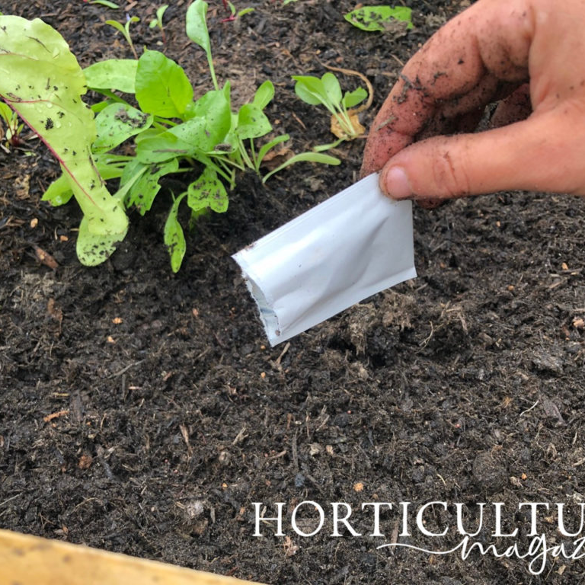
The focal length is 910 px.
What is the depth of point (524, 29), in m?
0.330
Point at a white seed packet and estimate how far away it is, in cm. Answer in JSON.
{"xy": [329, 258], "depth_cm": 35.7}
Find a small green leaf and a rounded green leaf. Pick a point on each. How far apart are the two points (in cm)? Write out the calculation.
Small green leaf: at (174, 237), depth ~ 42.7 cm
Rounded green leaf: at (161, 86), depth ~ 40.4 cm
Offset across the image ~ 6.6 cm
Depth offset = 42.7 - 40.4 = 2.3 cm
Total distance = sqrt(offset across the image**2 + depth offset**2) = sqrt(6.6**2 + 2.3**2) = 7.0 cm
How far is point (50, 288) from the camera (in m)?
0.434
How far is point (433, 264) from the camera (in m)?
0.442
